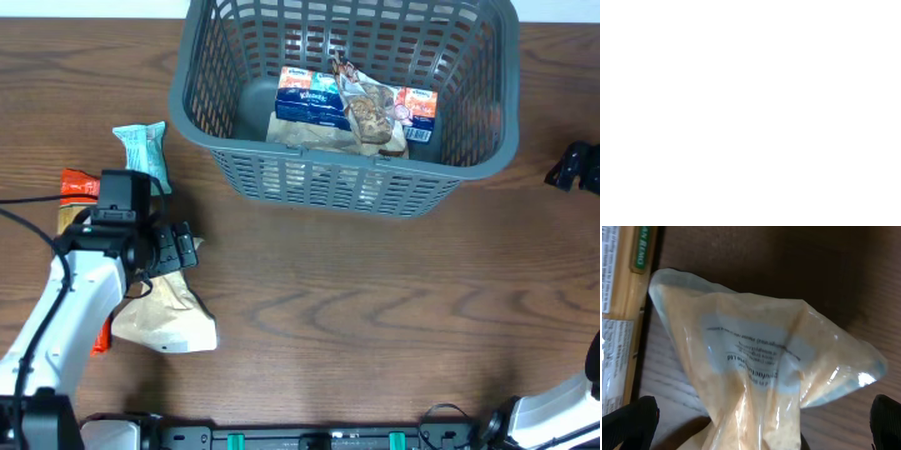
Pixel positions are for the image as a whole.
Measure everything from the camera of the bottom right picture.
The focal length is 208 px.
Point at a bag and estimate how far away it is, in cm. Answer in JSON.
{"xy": [760, 361], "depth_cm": 10.6}
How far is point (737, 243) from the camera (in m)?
0.13
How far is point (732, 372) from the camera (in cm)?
11.2
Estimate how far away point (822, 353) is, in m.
0.11
